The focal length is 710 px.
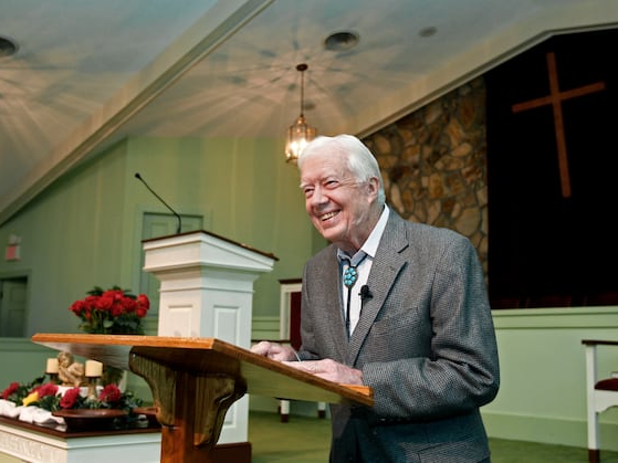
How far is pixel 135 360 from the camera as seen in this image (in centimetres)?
109

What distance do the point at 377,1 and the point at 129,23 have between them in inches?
79.3

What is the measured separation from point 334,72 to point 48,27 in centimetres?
273

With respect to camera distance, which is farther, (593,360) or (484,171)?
(484,171)

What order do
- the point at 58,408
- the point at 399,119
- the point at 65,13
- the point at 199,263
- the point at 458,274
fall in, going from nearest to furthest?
the point at 458,274 < the point at 58,408 < the point at 199,263 < the point at 65,13 < the point at 399,119

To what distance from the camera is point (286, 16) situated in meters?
5.80

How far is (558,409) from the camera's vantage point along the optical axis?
4948 mm

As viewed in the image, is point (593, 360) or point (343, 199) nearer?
point (343, 199)

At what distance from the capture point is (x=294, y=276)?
8.30m

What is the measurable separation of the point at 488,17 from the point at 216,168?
3.62 m

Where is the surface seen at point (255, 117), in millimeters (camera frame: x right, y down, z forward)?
(-596, -1278, 7971)

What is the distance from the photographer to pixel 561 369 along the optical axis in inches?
196

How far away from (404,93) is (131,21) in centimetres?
316

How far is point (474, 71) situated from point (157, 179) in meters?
3.79

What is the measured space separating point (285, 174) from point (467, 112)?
235 centimetres

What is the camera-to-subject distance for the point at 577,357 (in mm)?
4917

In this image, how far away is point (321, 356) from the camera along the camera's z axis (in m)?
1.40

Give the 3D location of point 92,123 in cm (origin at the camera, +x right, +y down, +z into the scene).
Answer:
(-231, -116, 757)

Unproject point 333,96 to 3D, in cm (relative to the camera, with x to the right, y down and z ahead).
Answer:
(26, -144, 761)

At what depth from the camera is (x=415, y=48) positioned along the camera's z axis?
22.2ft

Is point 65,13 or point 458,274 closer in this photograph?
point 458,274

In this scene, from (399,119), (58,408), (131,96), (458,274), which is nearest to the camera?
(458,274)

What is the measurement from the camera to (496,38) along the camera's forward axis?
6827 mm
